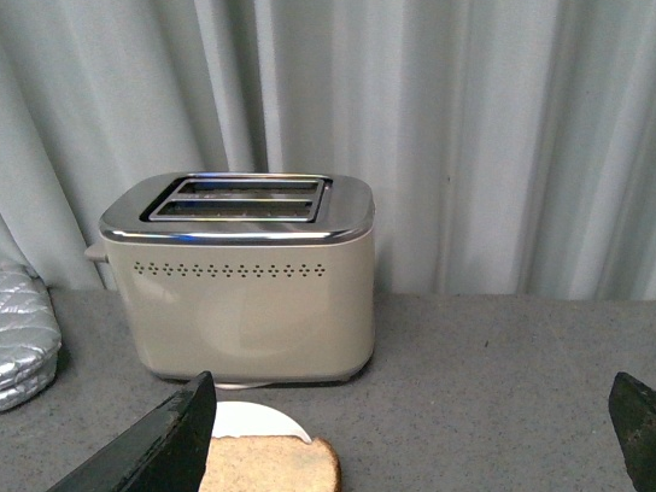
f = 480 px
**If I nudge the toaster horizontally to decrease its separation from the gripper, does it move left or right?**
Right

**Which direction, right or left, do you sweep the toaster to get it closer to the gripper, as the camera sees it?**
Right

